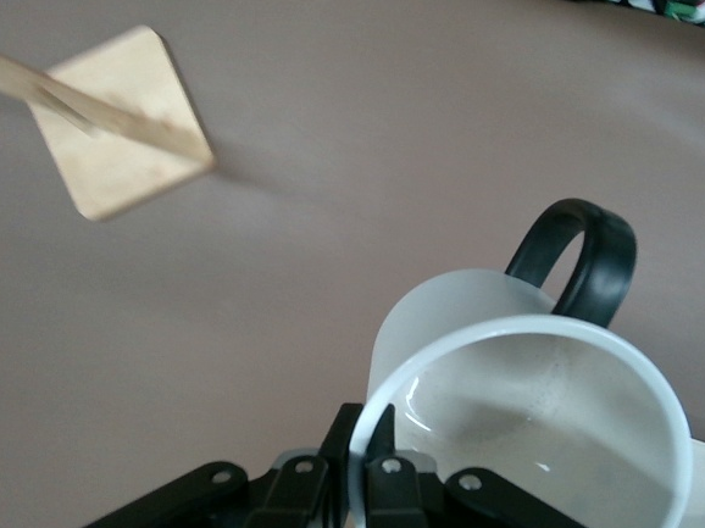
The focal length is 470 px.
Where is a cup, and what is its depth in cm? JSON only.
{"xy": [506, 379], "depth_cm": 20.1}
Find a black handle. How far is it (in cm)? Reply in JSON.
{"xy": [597, 288], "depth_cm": 12.4}
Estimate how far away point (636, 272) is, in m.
0.510
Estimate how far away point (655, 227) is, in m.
0.506
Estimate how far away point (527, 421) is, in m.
0.200
